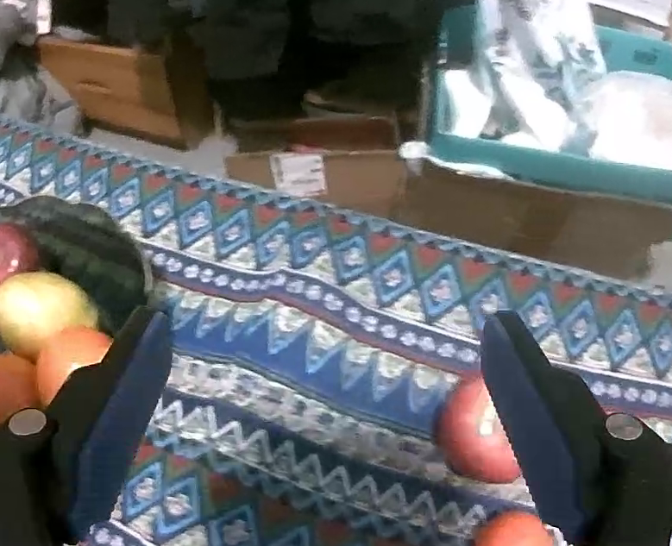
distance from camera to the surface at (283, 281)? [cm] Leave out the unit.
36.1
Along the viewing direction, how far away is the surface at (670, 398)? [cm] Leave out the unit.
33.2
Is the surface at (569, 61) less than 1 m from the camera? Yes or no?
yes
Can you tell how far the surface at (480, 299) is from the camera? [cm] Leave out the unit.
37.4
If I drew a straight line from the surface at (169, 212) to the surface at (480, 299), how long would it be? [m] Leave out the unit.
0.256
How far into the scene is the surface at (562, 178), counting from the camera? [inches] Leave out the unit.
20.1
